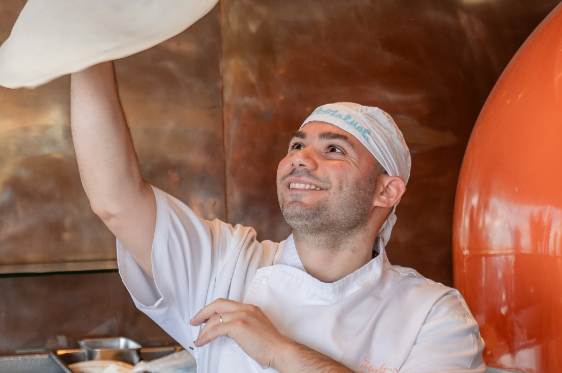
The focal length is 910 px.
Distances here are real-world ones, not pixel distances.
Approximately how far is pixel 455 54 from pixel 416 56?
0.48ft

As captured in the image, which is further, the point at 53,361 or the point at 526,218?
the point at 53,361

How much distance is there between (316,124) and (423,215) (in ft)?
5.09

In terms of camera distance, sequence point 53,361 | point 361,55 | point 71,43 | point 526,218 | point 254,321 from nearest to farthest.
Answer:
point 71,43, point 254,321, point 526,218, point 53,361, point 361,55

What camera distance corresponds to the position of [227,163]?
9.90 ft

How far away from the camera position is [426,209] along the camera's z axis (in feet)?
10.5

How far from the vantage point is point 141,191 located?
1520 mm

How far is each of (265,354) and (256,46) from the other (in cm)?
176

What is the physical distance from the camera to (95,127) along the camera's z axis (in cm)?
141

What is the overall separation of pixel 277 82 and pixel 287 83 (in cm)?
3

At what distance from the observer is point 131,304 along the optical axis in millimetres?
2777

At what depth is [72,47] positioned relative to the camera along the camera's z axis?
3.81 feet

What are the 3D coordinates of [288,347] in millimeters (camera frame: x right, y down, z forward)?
(11, 255, 1435)

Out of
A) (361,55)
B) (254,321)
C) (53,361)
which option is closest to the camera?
(254,321)

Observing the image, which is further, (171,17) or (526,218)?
(526,218)

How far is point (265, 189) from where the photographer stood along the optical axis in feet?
9.98

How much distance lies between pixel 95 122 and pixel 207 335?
0.38m

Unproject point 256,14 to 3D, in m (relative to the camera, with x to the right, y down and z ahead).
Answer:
(-0.08, -0.57, 3.04)

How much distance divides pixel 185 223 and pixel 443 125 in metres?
1.78

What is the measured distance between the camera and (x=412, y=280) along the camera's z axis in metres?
1.70

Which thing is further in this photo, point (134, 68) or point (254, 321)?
point (134, 68)

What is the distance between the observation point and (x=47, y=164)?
285cm

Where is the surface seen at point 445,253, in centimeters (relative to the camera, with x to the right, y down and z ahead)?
(57, 23, 321)
